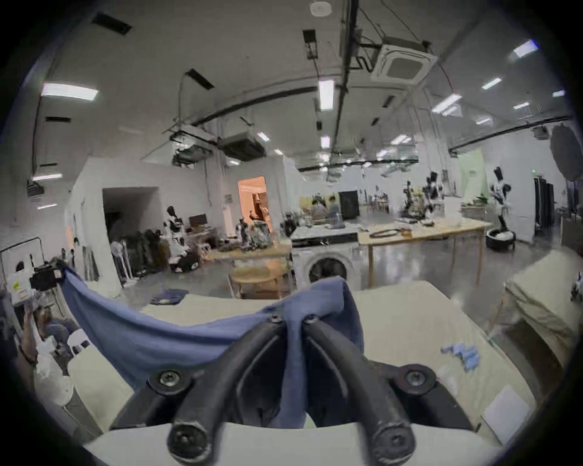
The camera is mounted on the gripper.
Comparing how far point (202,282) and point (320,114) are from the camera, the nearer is point (202,282).
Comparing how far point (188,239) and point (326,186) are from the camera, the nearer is point (188,239).
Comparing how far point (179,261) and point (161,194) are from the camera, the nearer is point (179,261).
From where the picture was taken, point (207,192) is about 6.01 m away.
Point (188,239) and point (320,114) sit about 7.44 m from each other.
